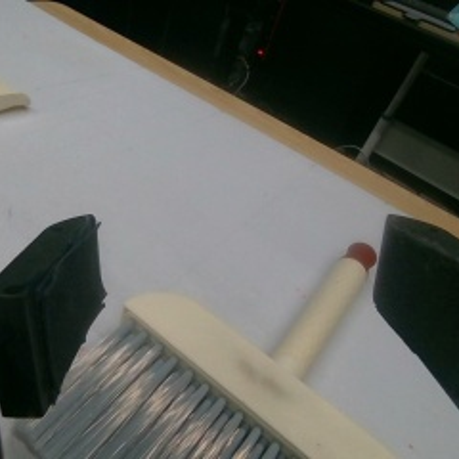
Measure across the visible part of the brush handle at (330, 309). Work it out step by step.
Real span ≈ 2.0 cm
Edges: (313, 298), (341, 317)
Apparent span = √((341 − 313)² + (317 − 298)²) = 34 px
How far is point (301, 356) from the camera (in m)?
0.219
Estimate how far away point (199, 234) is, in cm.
29.7
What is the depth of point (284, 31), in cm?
179.5
